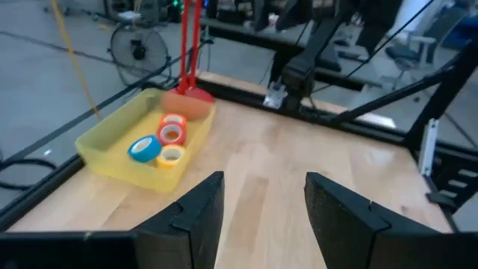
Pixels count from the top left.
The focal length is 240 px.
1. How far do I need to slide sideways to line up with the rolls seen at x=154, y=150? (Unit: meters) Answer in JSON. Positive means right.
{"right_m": -0.180}
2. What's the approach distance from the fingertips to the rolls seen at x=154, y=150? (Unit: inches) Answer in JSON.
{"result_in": 13.3}
